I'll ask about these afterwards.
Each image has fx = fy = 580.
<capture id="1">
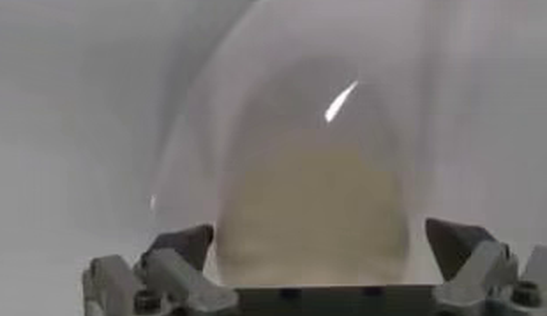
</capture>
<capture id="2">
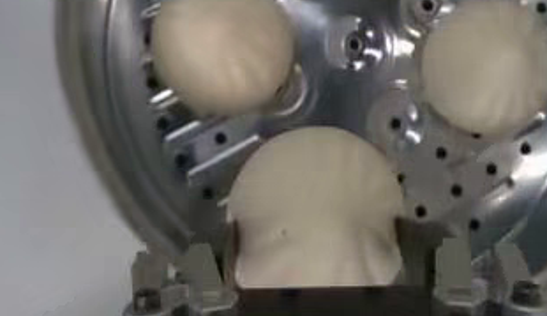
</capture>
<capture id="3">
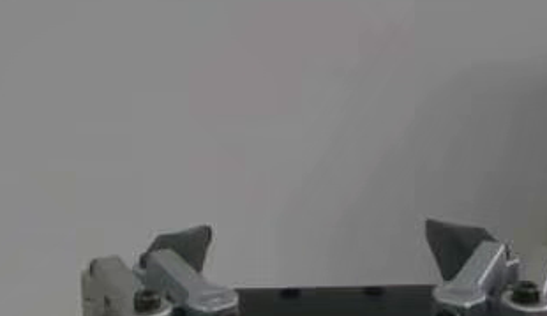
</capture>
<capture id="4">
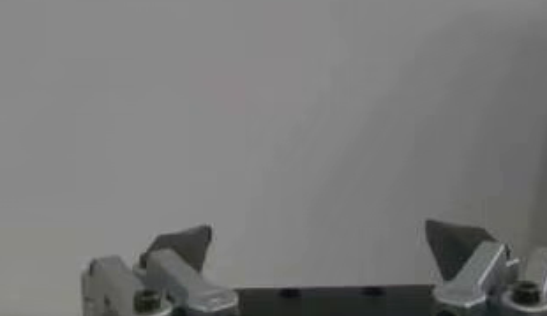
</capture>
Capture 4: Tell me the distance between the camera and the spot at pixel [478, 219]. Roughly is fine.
It's 662mm away.
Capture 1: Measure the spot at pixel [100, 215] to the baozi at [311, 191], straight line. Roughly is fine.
I get 100mm.
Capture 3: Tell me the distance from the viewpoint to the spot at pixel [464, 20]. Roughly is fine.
651mm.
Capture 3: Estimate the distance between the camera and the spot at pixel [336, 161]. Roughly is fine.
Close to 624mm.
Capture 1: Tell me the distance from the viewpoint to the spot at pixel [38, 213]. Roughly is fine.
The depth is 279mm.
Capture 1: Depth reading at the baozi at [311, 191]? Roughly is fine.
I'd estimate 249mm.
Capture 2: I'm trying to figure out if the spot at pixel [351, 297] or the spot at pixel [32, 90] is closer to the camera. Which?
The spot at pixel [351, 297] is in front.
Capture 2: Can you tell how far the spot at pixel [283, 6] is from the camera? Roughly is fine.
It's roughly 323mm from the lens.
